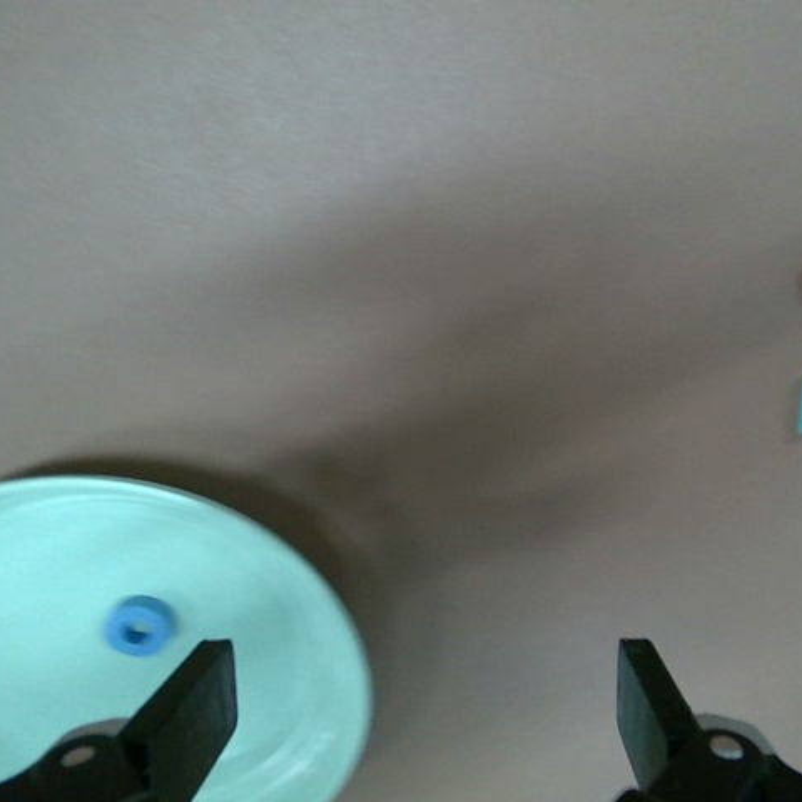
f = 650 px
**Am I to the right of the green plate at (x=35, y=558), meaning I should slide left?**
Yes.

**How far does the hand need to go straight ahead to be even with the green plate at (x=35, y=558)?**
8.0 cm.

